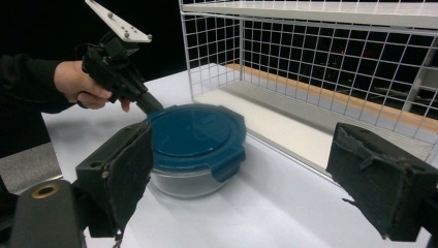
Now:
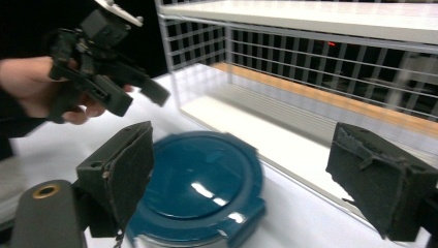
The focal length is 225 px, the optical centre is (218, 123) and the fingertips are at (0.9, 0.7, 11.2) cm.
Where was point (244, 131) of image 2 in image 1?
[251, 119]
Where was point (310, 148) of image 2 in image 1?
[312, 134]
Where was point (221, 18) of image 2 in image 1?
[234, 12]
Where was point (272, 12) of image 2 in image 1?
[282, 7]
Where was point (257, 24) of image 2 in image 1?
[268, 17]
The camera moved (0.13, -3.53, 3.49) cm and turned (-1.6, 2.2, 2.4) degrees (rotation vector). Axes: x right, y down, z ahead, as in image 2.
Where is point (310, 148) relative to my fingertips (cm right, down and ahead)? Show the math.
Same point in image 1: (312, 134)
Lens distortion: small
With the camera's turn undone = (312, 134) rotated by (1.6, -2.2, -2.4) degrees = (302, 124)
Disparity in y = 124 − 148 = -24 px
Pixels from centre = 124 − 123 = 1 px
Depth = (focal length × move down − pixels from centre × move ahead) / disparity = (225 × (-3.53) − 1 × 3.49) / (-24) = (-794.25 − 3.49) / (-24) = -797.74 / (-24) = 33.2 cm
Right of the camera = (x − centre x) × depth / focal length = (310 − 218) × 33.2 / 225 = 13.6 cm
Down from the camera = (y − centre y) × depth / focal length = (148 − 123) × 33.2 / 225 = 3.7 cm
Offset = (right, down, depth) − fingertips = (13.6, 3.7, 33.2) − (0.9, 0.7, 11.2) = (12.7, 3.0, 22.0) cm
Is that point where the fingertips would close? no
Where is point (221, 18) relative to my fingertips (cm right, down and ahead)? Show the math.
Same point in image 1: (234, 12)
Lens distortion: small
With the camera's turn undone = (234, 12) rotated by (1.6, -2.2, -2.4) degrees = (221, 4)
Disparity in y = 4 − 18 = -14 px
Pixels from centre = 4 − 123 = -119 px
Depth = (focal length × move down − pixels from centre × move ahead) / disparity = (225 × (-3.53) − (-119) × 3.49) / (-14) = (-794.25 − (-415.31)) / (-14) = -378.94 / (-14) = 27.1 cm
Right of the camera ≈ 0.4 cm
Down from the camera ≈ -12.8 cm
Offset = (right, down, depth) − fingertips = (0.4, -12.8, 27.1) − (0.9, 0.7, 11.2) = (-0.5, -13.5, 15.9) cm
Is that point where the fingertips would close? no
